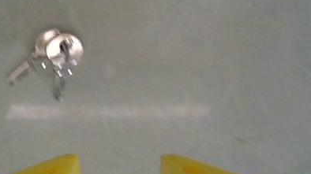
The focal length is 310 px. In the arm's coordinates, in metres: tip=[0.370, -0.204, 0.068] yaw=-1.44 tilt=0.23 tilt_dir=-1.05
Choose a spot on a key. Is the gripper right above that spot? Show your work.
Key: pixel (55, 53)
Going straight down, the gripper lands at: (97, 98)
Gap right in the picture ≈ -0.016 m
Gap up in the picture ≈ 0.022 m
Picture right, in the arm's axes = (cos(yaw), sin(yaw)) = (cos(-1.44), sin(-1.44)) = (0.130, -0.991)
Picture up, in the arm's axes = (-sin(yaw), cos(yaw)) = (0.991, 0.130)
Move = gap right * picture right + gap up * picture up = -0.016 * (0.130, -0.991) + 0.022 * (0.991, 0.130) = (0.020, 0.019) m
New position = tip + move = (0.370, -0.204) + (0.020, 0.019) = (0.390, -0.185) m
Length of the move = sqrt(0.020^2 + 0.019^2) = 0.028 m
Lined up (within 0.02 m)? 0.028 >= 0.02, so no
